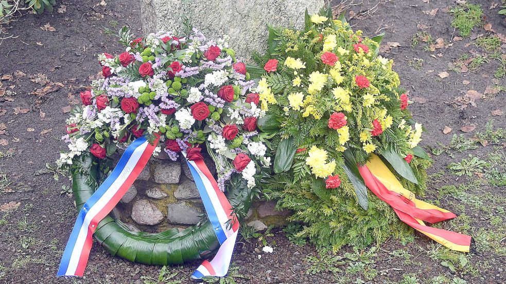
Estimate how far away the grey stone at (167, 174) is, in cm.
313.3
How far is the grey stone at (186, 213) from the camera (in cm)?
321.9
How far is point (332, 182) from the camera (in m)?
2.945
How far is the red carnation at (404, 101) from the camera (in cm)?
343.8
